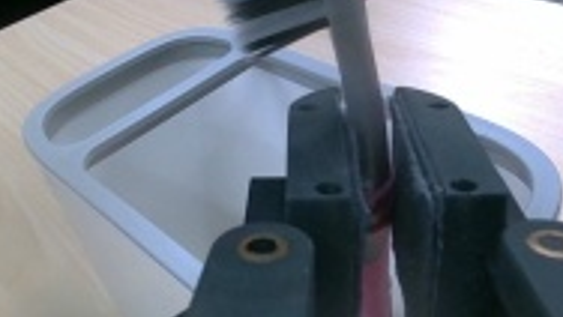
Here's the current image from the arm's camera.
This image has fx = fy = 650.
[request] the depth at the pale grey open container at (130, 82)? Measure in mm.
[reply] 223
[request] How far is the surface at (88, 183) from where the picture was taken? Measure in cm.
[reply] 17.0
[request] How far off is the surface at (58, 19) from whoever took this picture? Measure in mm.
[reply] 540
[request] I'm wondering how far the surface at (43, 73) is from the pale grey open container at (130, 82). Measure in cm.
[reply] 27.7
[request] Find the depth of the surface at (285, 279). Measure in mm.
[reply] 65
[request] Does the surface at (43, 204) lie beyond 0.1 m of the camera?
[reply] Yes
